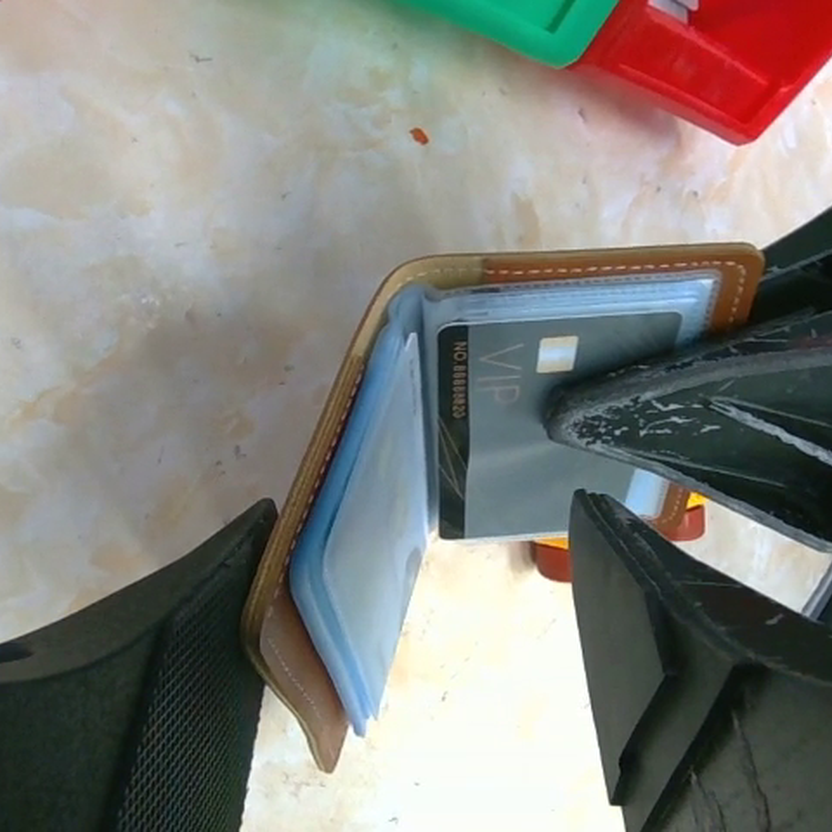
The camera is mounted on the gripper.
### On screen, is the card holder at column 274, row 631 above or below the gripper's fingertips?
below

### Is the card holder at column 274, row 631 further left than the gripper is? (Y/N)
Y

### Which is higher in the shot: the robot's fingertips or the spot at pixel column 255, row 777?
the robot's fingertips

